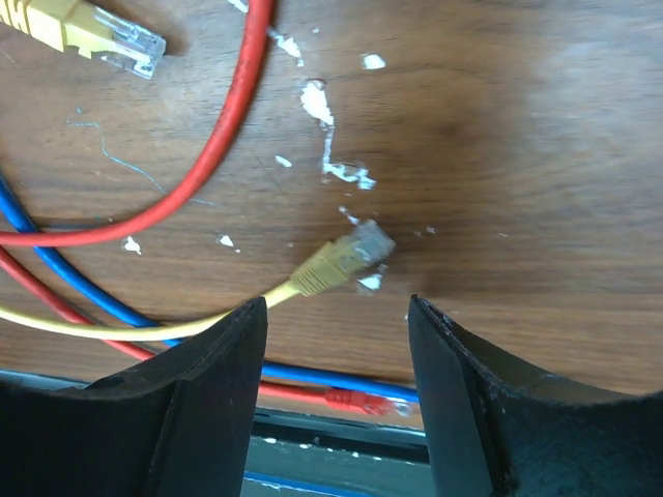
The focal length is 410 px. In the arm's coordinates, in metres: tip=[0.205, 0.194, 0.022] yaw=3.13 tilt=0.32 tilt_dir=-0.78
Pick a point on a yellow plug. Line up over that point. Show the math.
Yellow plug: at (60, 23)
Going straight down, the gripper lands at: (344, 279)
Error right in the image ≈ -0.068 m
Error up in the image ≈ 0.090 m
Image right, in the arm's axes = (cos(yaw), sin(yaw)) = (cos(3.13), sin(3.13)) = (-1.000, 0.012)
Image up, in the arm's axes = (-sin(yaw), cos(yaw)) = (-0.012, -1.000)
Move = error right · image right + error up · image up = -0.068 · (-1.000, 0.012) + 0.090 · (-0.012, -1.000) = (0.067, -0.091) m
Target = tip + move = (0.205, 0.194) + (0.067, -0.091) = (0.272, 0.103) m
Distance to move = √(0.067² + (-0.091)²) = 0.113 m
Already lined up (within 0.02 m)? 0.113 ≥ 0.02, so no
